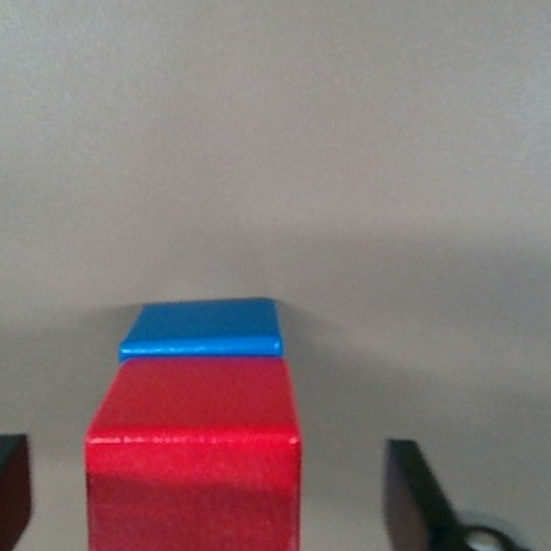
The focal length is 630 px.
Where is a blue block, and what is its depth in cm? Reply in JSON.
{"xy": [207, 327], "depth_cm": 19.6}
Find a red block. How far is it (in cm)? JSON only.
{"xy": [192, 437], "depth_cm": 13.2}
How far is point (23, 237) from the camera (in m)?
0.226
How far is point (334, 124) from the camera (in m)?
0.224
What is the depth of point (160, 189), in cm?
22.5
